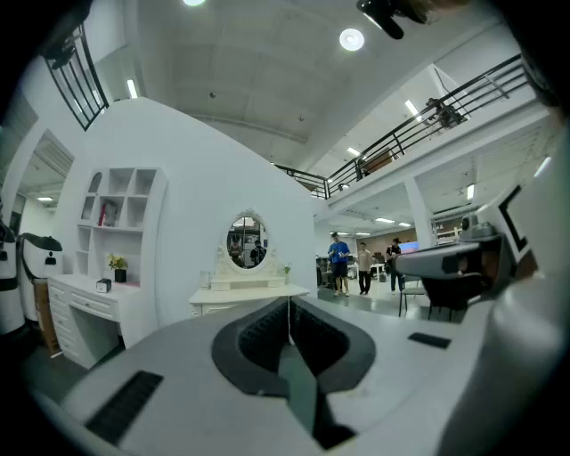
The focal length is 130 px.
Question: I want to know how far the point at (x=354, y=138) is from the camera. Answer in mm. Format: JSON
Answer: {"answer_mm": 4386}

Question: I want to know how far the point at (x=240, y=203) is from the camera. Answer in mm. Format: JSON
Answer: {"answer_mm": 1485}

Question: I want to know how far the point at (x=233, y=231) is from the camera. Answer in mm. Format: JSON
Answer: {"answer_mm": 1401}

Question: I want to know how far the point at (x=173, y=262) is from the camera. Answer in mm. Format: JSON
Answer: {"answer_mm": 1085}

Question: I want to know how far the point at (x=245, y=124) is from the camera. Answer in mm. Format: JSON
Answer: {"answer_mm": 4275}

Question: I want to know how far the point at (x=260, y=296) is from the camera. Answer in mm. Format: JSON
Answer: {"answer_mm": 999}

